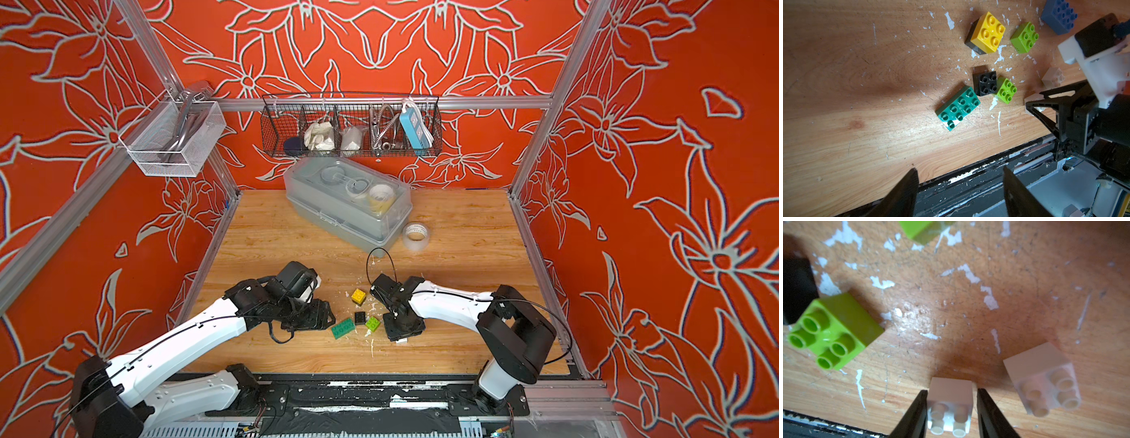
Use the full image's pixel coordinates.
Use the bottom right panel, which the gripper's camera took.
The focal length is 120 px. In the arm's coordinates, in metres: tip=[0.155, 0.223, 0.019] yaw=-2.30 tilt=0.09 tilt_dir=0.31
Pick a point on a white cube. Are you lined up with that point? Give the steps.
White cube: at (950, 397)
Going straight down, the gripper lands at: (953, 396)
Error right in the picture ~ -0.002 m
Error up in the picture ~ 0.009 m
Picture right, in the arm's axes = (cos(yaw), sin(yaw)) = (cos(-2.30), sin(-2.30)) = (-0.666, -0.746)
Picture up, in the arm's axes = (-sin(yaw), cos(yaw)) = (0.746, -0.666)
Move = error right * picture right + error up * picture up = -0.002 * (-0.666, -0.746) + 0.009 * (0.746, -0.666) = (0.008, -0.005) m
Target = tip + move = (0.155, 0.223) + (0.008, -0.005) = (0.163, 0.218) m
Distance to move = sqrt(0.008**2 + (-0.005)**2) = 0.009 m
Lined up (within 0.02 m)? 0.009 < 0.02, so yes
